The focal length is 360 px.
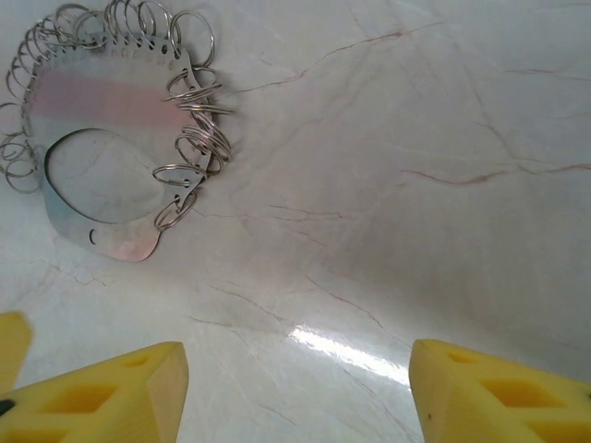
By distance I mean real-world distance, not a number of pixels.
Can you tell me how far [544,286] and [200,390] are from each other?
0.146 metres

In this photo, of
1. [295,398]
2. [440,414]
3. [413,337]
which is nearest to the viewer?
[440,414]

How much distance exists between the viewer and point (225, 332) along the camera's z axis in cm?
16.0

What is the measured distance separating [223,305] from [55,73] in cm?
18.2

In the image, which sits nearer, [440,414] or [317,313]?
[440,414]

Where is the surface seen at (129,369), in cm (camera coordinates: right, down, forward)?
(-3.4, 3.1, 7.5)

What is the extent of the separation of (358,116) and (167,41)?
0.341 feet

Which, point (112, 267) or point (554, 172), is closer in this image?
point (554, 172)

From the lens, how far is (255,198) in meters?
0.149

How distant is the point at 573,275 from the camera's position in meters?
0.096

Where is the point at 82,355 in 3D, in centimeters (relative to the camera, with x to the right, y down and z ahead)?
(-12.8, 8.2, 22.1)

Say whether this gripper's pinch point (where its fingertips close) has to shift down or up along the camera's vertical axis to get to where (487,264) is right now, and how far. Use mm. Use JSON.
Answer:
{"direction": "up", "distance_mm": 23}

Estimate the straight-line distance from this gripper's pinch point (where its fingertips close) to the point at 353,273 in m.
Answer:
0.044

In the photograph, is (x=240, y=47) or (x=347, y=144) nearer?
(x=347, y=144)

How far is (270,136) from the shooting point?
144 mm

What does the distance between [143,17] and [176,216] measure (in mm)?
101

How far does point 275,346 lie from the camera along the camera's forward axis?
146mm

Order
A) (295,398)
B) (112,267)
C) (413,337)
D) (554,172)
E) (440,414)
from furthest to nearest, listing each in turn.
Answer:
1. (112,267)
2. (295,398)
3. (413,337)
4. (554,172)
5. (440,414)

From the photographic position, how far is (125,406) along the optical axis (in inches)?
2.47

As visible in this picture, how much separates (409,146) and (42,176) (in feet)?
0.757

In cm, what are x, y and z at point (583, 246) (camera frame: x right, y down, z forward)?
(7.7, 0.6, 9.5)

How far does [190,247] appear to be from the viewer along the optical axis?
16.9 cm

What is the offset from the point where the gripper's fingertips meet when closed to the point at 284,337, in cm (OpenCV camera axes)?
(-0.4, 1.0, 5.1)

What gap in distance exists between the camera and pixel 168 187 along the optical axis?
0.572 ft

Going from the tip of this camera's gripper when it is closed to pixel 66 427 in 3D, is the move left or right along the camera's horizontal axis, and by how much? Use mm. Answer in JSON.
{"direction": "left", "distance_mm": 38}

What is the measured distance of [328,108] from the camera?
13.0 cm

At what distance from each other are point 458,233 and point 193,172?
11.2 centimetres
